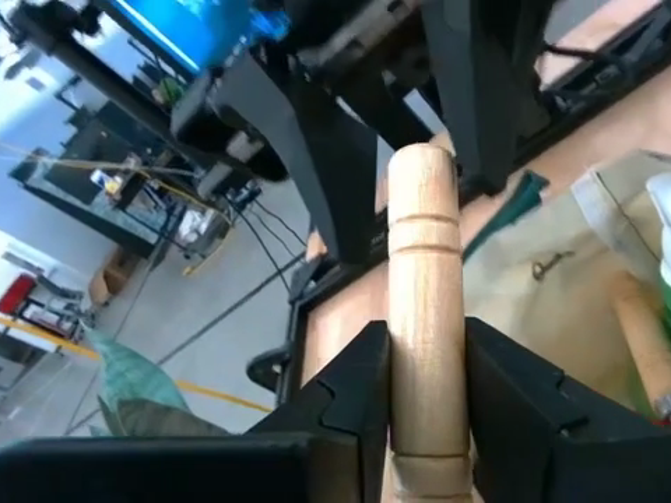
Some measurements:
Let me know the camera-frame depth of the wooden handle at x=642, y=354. About 0.17 m
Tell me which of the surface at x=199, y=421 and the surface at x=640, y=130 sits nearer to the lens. The surface at x=199, y=421
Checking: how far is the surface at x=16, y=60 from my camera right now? About 4.59 m
